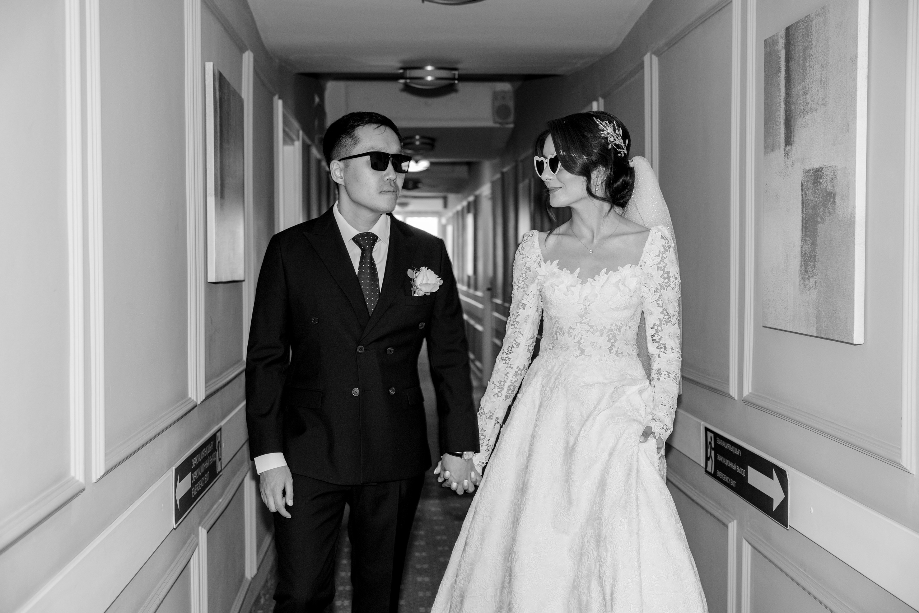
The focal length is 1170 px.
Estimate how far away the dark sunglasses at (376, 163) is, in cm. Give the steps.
Edge pixels: (338, 159), (409, 166)
True size ≈ 17.4 cm
Size in pixels = √((409 − 338)² + (166 − 159)²) = 71 px
Depth = focal length × true size / size in pixels = 1170 × 17.4 / 71 = 286.7 cm
